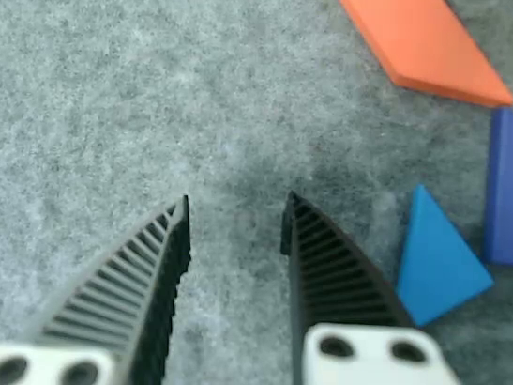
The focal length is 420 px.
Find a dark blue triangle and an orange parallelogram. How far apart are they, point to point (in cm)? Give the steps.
Dark blue triangle: at (508, 215), depth ~ 12.3 cm
Orange parallelogram: at (427, 52), depth ~ 13.4 cm
Offset across the image ~ 5.3 cm
Depth offset = 13.4 - 12.3 = 1.1 cm
Straight-line distance = sqrt(offset across the image**2 + depth offset**2) = sqrt(5.3**2 + 1.1**2) = 5.4 cm
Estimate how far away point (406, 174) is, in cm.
13.9
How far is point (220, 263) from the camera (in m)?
0.149
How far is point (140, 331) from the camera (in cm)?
8.0
